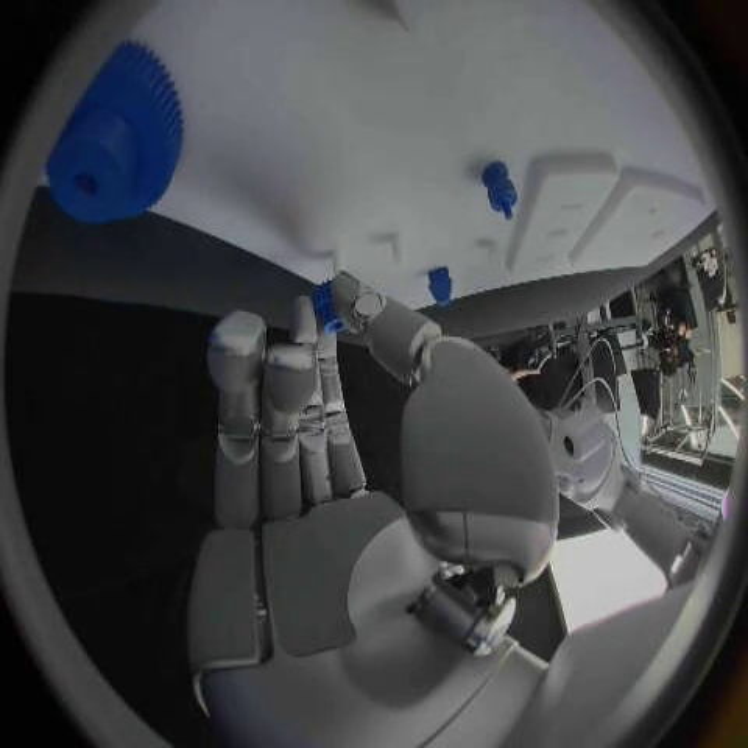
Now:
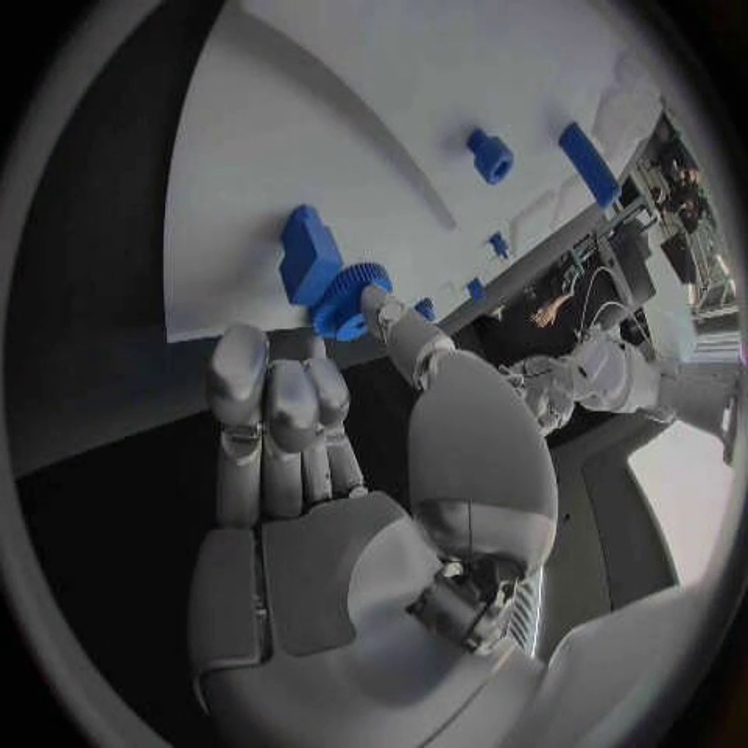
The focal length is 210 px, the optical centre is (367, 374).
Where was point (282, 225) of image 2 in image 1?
moved
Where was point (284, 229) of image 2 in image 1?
moved
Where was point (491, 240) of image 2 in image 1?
[487, 173]
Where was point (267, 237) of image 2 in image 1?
moved
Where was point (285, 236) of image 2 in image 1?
moved
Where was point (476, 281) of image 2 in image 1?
[442, 270]
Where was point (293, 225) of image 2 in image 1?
moved
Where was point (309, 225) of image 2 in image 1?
moved
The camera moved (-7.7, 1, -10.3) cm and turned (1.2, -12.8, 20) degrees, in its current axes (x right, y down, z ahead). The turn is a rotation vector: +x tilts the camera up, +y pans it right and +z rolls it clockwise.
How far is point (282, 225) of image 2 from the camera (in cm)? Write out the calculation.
Match in image 1: it moved, so can't triangulate
Estimated depth ≈ 7.2 cm
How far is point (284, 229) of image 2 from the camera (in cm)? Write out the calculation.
Match in image 1: it moved, so can't triangulate
Estimated depth ≈ 7.2 cm
